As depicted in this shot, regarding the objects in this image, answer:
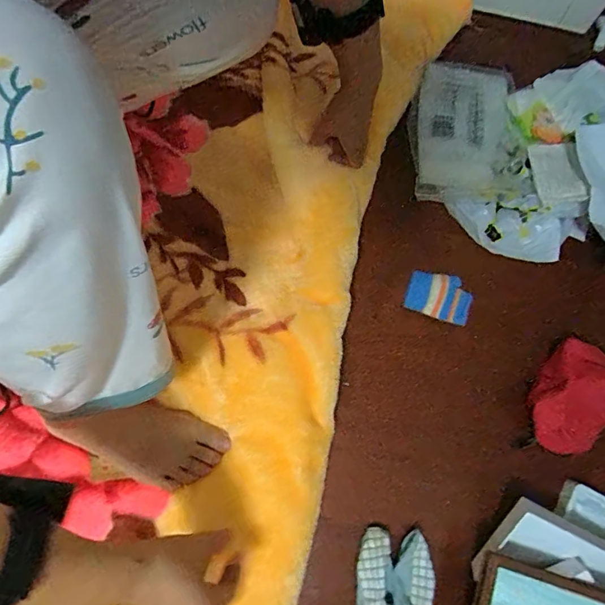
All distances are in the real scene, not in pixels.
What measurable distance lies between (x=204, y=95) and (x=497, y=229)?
0.422 metres

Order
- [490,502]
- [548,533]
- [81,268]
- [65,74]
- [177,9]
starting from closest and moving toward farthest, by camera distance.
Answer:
1. [65,74]
2. [81,268]
3. [177,9]
4. [548,533]
5. [490,502]

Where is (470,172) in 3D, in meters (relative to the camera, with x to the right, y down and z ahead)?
(0.219, -0.170, 0.585)

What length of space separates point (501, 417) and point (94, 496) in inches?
18.76

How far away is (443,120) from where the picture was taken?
0.613 metres

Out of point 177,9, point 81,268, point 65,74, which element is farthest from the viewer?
point 177,9

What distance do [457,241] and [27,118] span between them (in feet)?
1.739

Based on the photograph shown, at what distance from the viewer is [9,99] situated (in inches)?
6.73

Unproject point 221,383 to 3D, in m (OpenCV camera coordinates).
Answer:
(-0.093, 0.094, 0.518)

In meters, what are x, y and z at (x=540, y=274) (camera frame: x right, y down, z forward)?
(0.299, -0.035, 0.562)

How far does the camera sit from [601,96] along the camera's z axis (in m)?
0.566

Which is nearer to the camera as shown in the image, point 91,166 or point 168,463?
point 91,166

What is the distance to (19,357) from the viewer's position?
0.918 feet

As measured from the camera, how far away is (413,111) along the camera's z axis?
613 mm

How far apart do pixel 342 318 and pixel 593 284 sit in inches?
12.71

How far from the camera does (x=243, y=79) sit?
60.6cm

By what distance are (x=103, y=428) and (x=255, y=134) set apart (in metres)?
0.403

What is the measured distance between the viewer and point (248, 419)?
1.660 ft

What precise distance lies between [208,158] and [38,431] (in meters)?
0.382

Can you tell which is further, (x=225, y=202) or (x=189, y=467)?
(x=225, y=202)

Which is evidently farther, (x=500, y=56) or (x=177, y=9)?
(x=500, y=56)

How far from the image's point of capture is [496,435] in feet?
1.763

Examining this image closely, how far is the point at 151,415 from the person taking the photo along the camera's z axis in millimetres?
516
